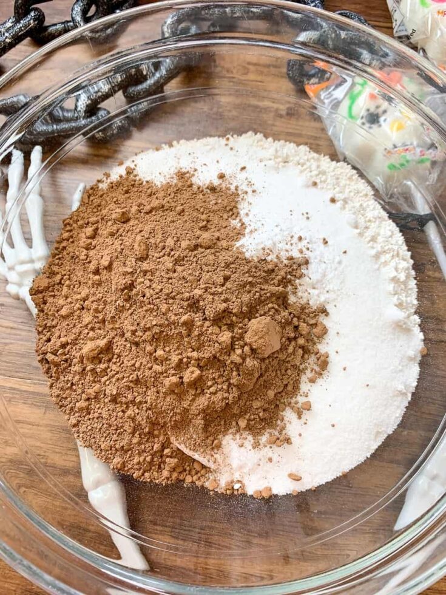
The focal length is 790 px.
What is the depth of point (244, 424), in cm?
31.3
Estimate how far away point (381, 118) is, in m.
0.363
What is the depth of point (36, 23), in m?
0.366
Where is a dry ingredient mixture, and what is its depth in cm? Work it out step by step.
Location: (232, 318)
Endpoints: (31, 291), (420, 339)
Size in pixels = √((420 - 31)² + (339 - 291)²) = 392 px
True size ≈ 16.0 cm
Depth = focal length × true size / size in pixels = 790 × 16.0 / 392 = 32.2 cm
